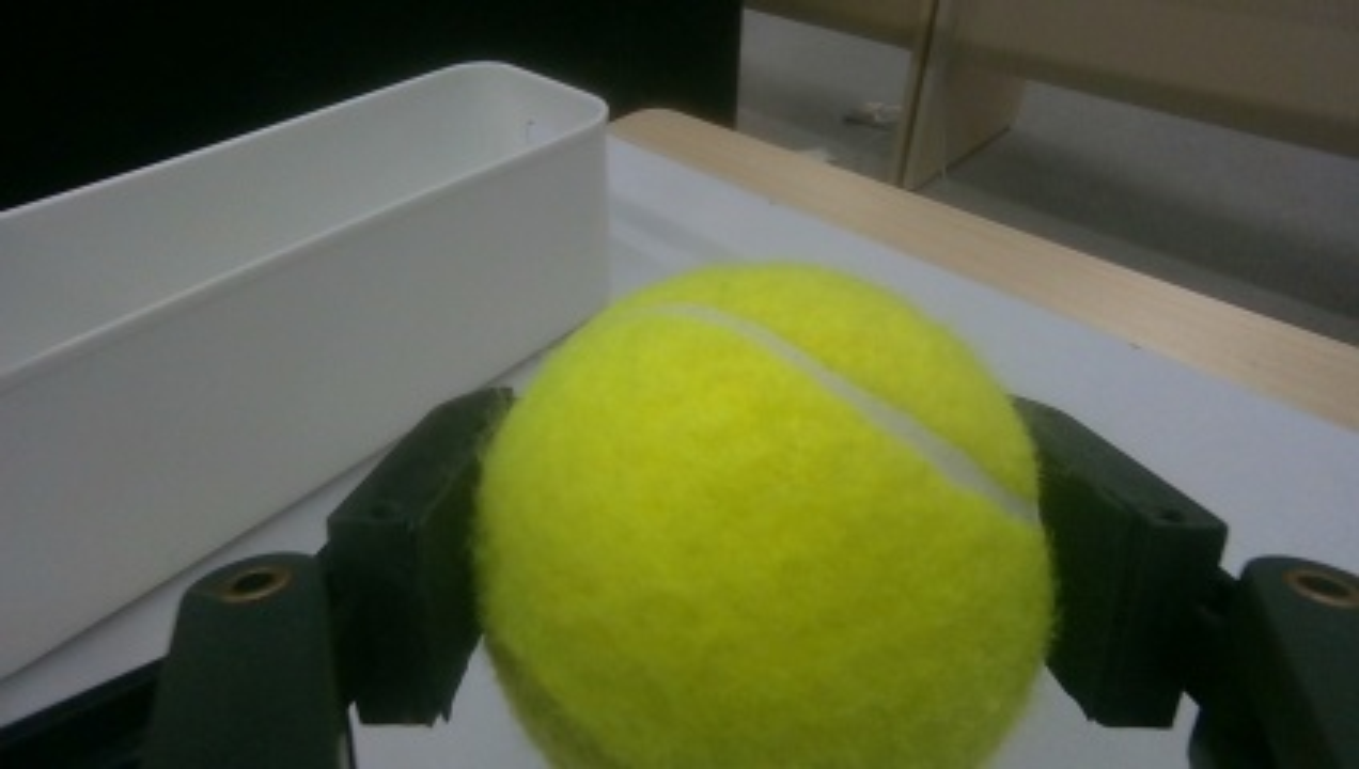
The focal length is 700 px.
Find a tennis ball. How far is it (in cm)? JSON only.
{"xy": [761, 552], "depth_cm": 6.2}
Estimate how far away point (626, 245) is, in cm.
37.6
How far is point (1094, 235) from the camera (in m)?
1.606
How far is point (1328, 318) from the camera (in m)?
1.401
